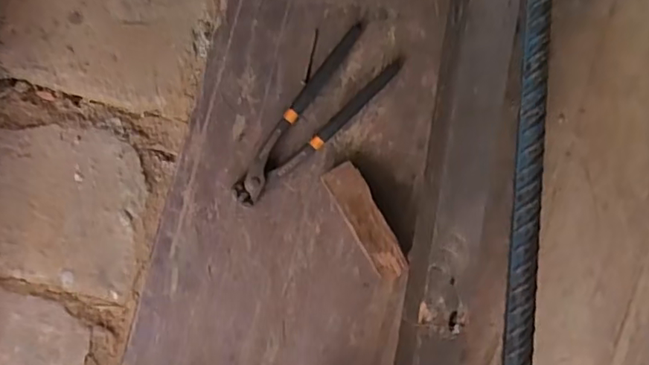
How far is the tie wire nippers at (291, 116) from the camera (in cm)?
61.9
